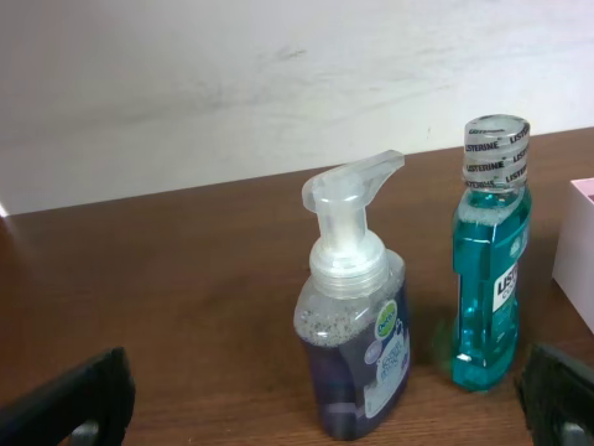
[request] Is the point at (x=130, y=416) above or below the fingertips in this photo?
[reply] below
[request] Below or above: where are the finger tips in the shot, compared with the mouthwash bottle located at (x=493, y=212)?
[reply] below
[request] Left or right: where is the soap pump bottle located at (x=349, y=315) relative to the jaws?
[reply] right
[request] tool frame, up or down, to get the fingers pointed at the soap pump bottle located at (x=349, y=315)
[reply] down
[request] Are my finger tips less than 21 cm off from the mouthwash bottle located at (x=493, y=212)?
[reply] yes
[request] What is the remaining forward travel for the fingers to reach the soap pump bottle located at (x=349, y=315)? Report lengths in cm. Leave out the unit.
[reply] 9.0
